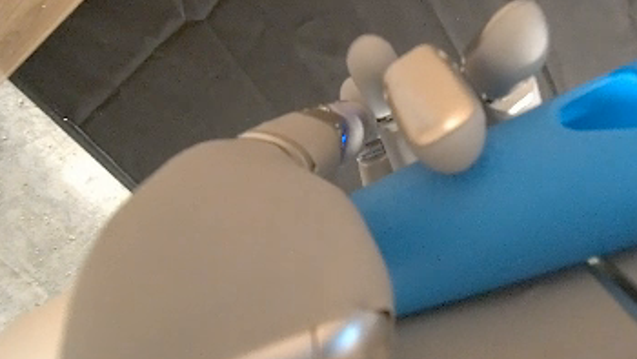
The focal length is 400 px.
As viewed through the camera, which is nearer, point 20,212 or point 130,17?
point 130,17

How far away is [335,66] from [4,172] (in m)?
0.600

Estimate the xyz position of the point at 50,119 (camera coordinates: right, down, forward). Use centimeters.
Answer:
(-47.3, -10.0, 86.3)

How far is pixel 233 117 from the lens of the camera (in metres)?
0.688

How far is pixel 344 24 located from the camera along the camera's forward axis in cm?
52.8

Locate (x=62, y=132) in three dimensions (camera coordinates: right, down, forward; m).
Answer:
(-0.457, -0.080, 0.870)

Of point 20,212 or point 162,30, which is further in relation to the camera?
point 20,212

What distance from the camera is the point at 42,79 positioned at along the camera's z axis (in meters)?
0.807

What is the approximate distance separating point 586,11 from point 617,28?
0.040 m

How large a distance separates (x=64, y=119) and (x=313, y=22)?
1.779 feet

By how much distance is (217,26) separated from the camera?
1.991 ft

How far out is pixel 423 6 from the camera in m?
0.474

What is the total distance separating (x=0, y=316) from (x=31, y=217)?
15.0 centimetres

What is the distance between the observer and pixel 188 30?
24.81 inches

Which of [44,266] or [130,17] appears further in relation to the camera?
[44,266]

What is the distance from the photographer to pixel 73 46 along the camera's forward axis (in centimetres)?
73.2

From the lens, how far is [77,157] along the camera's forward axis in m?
0.875
